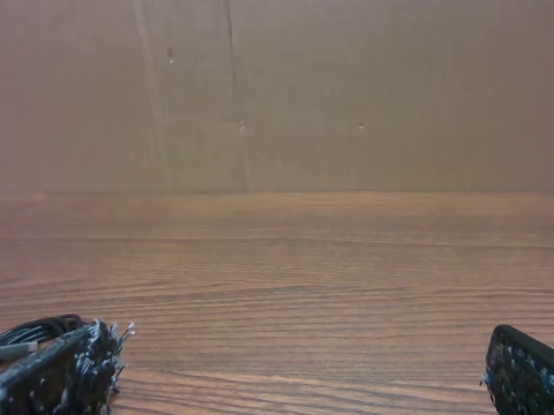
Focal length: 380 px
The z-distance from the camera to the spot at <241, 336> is 35.1 centimeters.
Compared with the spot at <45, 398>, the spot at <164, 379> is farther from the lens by 24.5 centimeters.
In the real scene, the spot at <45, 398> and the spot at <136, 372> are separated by 28.5 centimeters, point to point.
